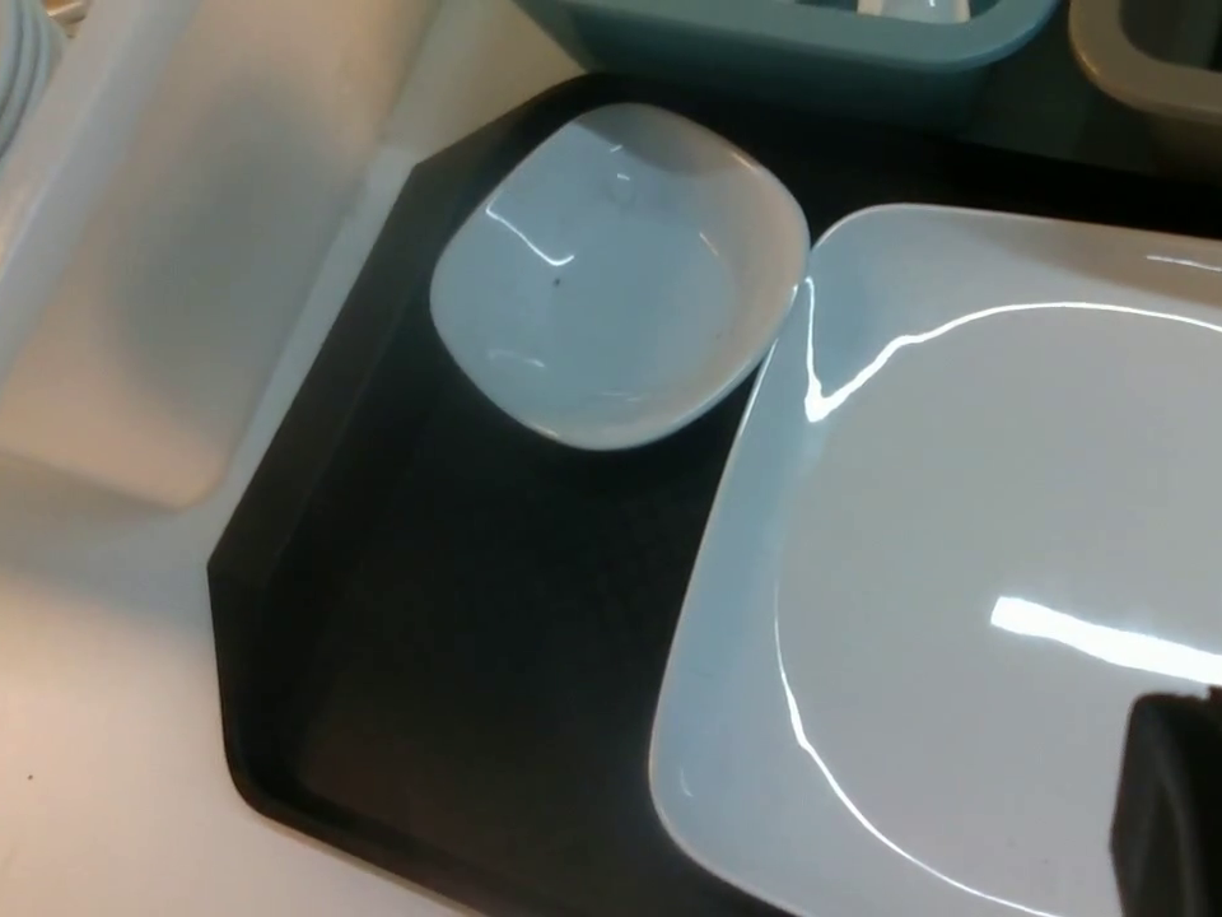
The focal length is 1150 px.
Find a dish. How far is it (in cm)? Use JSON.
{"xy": [621, 269], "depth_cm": 44.7}
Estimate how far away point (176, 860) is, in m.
0.408
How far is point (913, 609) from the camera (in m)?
0.377
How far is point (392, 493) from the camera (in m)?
0.441
